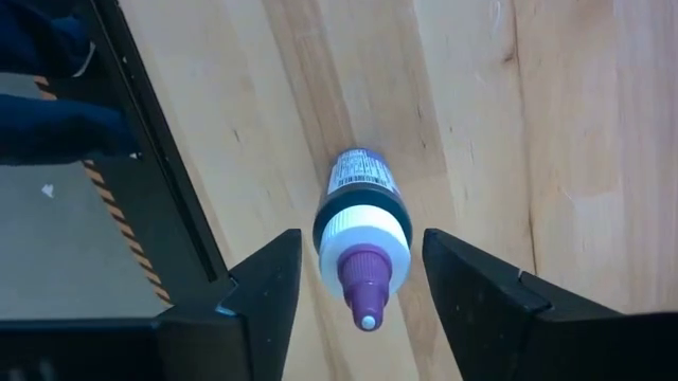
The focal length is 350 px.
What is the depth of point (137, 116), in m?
0.18
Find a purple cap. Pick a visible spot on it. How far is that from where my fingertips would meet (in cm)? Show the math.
Where the fingertips would meet: at (371, 249), depth ~ 10.9 cm
Purple cap: at (363, 262), depth ~ 8.9 cm
Forward = object depth - fingertip depth = 8.9 - 10.9 = -2.0 cm
Right of the fingertips ~ -0.4 cm
Down from the fingertips ~ 0.0 cm
Distance = sqrt(forward**2 + right**2 + down**2) = sqrt((-2.0)**2 + (-0.4)**2 + 0.0**2) = 2.0 cm
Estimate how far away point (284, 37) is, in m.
0.17
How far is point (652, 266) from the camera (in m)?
0.19
